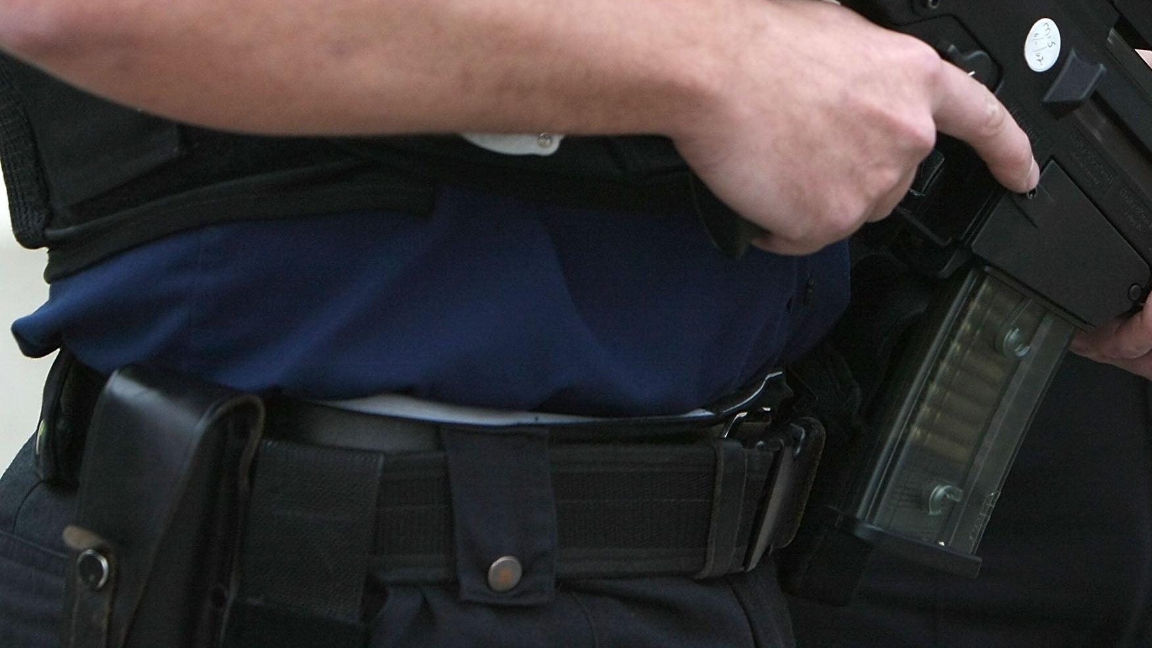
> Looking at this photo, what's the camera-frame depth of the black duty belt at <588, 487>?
Roughly 1.61 m.
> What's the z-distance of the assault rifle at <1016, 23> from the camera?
Roughly 1.64 m.
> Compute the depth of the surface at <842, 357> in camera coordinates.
Roughly 1.72 m.
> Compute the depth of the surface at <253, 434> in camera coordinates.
Roughly 1.56 m.
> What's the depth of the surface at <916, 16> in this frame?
Roughly 1.60 m.
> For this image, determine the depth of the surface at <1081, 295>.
Roughly 1.70 m.
